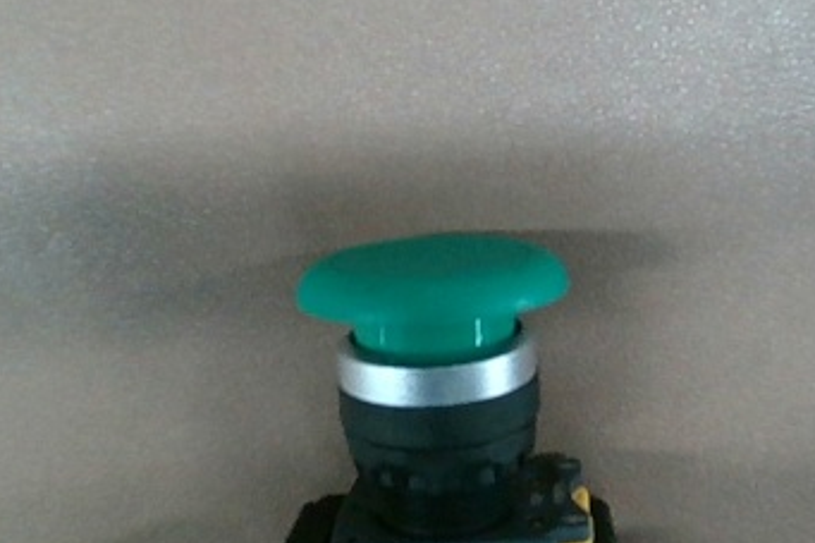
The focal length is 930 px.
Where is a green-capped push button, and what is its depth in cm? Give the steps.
Position in the image: (431, 300)
Opposite edges: (297, 300), (555, 300)
Apparent span = 555 − 297 = 258 px
Physical span ≈ 3.6 cm
Depth = focal length × physical span ÷ apparent span = 930 × 3.6 ÷ 258 = 13.0 cm
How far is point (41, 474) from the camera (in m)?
0.156
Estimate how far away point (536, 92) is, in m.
0.147
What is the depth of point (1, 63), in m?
0.149
